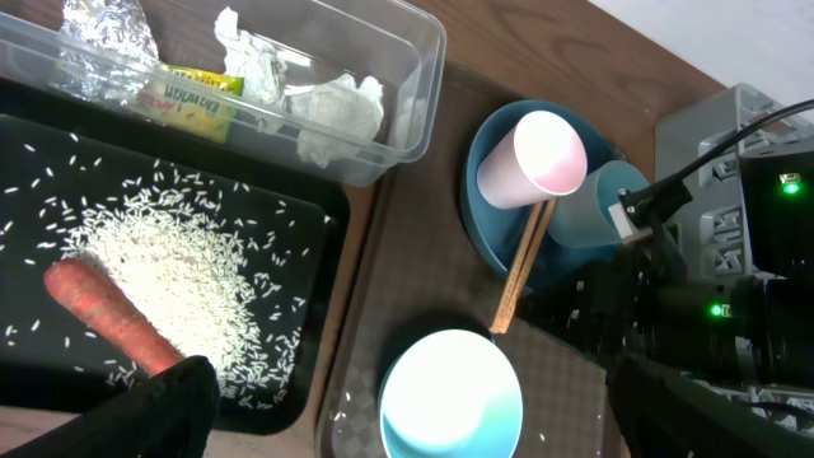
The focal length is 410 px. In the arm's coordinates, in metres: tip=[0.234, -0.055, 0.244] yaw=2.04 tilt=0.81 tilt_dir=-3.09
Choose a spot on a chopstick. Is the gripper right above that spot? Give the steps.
Chopstick: pixel (536, 229)
Where the gripper would land: (280, 350)
Error right in the image ≈ 0.213 m
Error up in the image ≈ 0.109 m
Image right, in the arm's axes = (cos(yaw), sin(yaw)) = (cos(2.04), sin(2.04)) = (-0.452, 0.892)
Image up, in the arm's axes = (-sin(yaw), cos(yaw)) = (-0.892, -0.452)
Move = error right * image right + error up * image up = 0.213 * (-0.452, 0.892) + 0.109 * (-0.892, -0.452) = (-0.194, 0.141) m
Target = tip + move = (0.234, -0.055) + (-0.194, 0.141) = (0.040, 0.086) m
Length of the move = sqrt((-0.194)^2 + 0.141^2) = 0.240 m
Lined up (within 0.02 m)? 0.240 >= 0.02, so no
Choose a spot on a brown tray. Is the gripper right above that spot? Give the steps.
Brown tray: pixel (427, 285)
Where the gripper would land: (280, 350)
Error right in the image ≈ 0.125 m
Error up in the image ≈ 0.058 m
Image right, in the arm's axes = (cos(yaw), sin(yaw)) = (cos(2.04), sin(2.04)) = (-0.452, 0.892)
Image up, in the arm's axes = (-sin(yaw), cos(yaw)) = (-0.892, -0.452)
Move = error right * image right + error up * image up = 0.125 * (-0.452, 0.892) + 0.058 * (-0.892, -0.452) = (-0.108, 0.085) m
Target = tip + move = (0.234, -0.055) + (-0.108, 0.085) = (0.126, 0.030) m
Length of the move = sqrt((-0.108)^2 + 0.085^2) = 0.137 m
Lined up (within 0.02 m)? 0.137 >= 0.02, so no
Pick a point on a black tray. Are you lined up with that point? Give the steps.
Black tray: pixel (41, 115)
Where the gripper would land: (280, 350)
Error right in the image ≈ -0.180 m
Error up in the image ≈ 0.161 m
Image right, in the arm's axes = (cos(yaw), sin(yaw)) = (cos(2.04), sin(2.04)) = (-0.452, 0.892)
Image up, in the arm's axes = (-sin(yaw), cos(yaw)) = (-0.892, -0.452)
Move = error right * image right + error up * image up = -0.180 * (-0.452, 0.892) + 0.161 * (-0.892, -0.452) = (-0.062, -0.233) m
Target = tip + move = (0.234, -0.055) + (-0.062, -0.233) = (0.172, -0.288) m
Length of the move = sqrt((-0.062)^2 + (-0.233)^2) = 0.241 m
Lined up (within 0.02 m)? 0.241 >= 0.02, so no
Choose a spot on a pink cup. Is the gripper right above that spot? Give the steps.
Pink cup: pixel (532, 169)
Where the gripper would land: (280, 350)
Error right in the image ≈ 0.185 m
Error up in the image ≈ 0.150 m
Image right, in the arm's axes = (cos(yaw), sin(yaw)) = (cos(2.04), sin(2.04)) = (-0.452, 0.892)
Image up, in the arm's axes = (-sin(yaw), cos(yaw)) = (-0.892, -0.452)
Move = error right * image right + error up * image up = 0.185 * (-0.452, 0.892) + 0.150 * (-0.892, -0.452) = (-0.217, 0.097) m
Target = tip + move = (0.234, -0.055) + (-0.217, 0.097) = (0.017, 0.042) m
Length of the move = sqrt((-0.217)^2 + 0.097^2) = 0.238 m
Lined up (within 0.02 m)? 0.238 >= 0.02, so no
